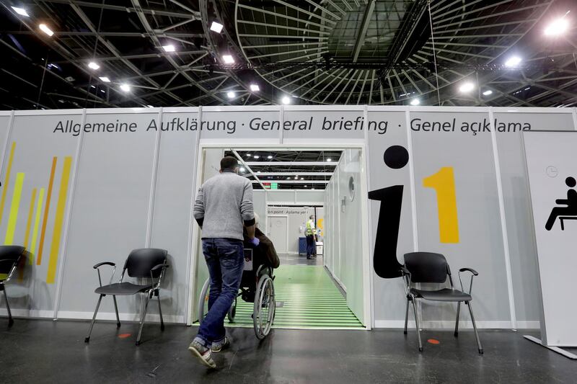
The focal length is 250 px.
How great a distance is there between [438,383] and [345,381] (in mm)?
670

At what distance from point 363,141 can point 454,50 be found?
21.3 feet

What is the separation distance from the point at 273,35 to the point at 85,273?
244 inches

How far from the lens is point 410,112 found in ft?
10.7

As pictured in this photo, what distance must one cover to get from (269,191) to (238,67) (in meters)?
6.69

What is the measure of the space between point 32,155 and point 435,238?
17.7 feet

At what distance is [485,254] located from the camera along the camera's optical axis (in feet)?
9.77

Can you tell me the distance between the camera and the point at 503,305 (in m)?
2.90

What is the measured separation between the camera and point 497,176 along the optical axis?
3125mm

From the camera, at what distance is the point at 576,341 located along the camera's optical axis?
2.37 metres

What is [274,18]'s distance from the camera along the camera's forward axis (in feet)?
20.2

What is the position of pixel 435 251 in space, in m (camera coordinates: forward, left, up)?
(2.98, -1.78, -0.71)

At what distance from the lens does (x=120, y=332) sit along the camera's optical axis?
8.73ft

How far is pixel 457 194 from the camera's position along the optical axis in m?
3.09

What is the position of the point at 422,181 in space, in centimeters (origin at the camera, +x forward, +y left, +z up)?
(311, -168, 13)

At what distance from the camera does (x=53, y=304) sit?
10.00 feet

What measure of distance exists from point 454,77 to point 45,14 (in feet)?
36.2

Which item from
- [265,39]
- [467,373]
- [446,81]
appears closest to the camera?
[467,373]

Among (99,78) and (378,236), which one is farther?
(99,78)

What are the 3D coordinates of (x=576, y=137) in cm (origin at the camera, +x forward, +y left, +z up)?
(265, -309, 58)

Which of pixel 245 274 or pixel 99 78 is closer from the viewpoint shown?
pixel 245 274

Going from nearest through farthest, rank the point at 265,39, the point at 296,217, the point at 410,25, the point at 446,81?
the point at 410,25 < the point at 265,39 < the point at 446,81 < the point at 296,217

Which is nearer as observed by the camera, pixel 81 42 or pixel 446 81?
pixel 81 42
